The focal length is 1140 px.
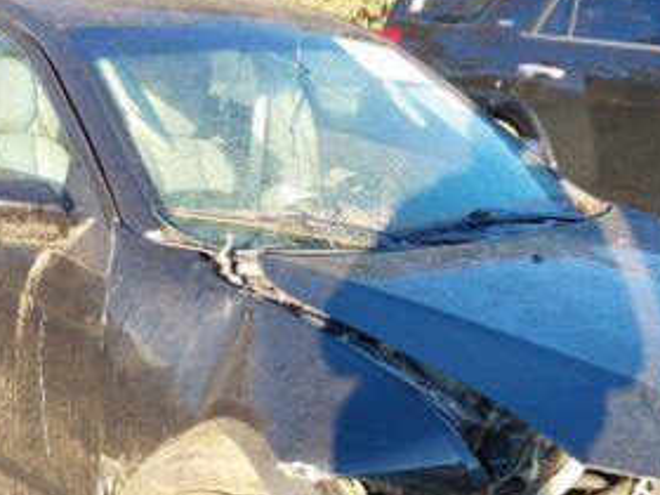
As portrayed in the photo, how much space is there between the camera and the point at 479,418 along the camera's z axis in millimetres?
2424

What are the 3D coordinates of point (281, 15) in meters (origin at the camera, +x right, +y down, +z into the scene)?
(-0.16, -0.76, 3.87)

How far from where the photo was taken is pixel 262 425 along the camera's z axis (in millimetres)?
2374

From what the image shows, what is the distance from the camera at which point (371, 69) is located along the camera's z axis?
3.83m

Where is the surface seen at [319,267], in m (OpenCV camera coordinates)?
(-0.02, 0.05, 2.69)

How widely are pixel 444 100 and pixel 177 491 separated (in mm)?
1934

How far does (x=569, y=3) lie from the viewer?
21.4 ft

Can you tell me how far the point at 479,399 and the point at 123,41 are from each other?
4.92ft

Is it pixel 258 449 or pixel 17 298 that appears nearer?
pixel 258 449

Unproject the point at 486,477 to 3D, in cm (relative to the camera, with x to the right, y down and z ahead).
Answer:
(32, 47, 229)

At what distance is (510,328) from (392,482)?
47cm

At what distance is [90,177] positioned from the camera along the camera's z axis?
291 cm

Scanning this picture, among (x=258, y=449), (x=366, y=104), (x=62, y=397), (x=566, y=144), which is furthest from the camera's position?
(x=566, y=144)

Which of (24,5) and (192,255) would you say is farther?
(24,5)

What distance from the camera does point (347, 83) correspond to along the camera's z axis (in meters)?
3.67

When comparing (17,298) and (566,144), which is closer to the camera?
(17,298)

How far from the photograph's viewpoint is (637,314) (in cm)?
267

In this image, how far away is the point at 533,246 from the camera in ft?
10.1

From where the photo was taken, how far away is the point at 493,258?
2.92 m

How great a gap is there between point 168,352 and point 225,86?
0.96 m

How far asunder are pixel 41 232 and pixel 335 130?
100 cm

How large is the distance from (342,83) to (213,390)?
4.66 feet

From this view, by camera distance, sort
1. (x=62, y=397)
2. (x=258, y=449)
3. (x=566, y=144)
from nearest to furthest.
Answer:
(x=258, y=449), (x=62, y=397), (x=566, y=144)
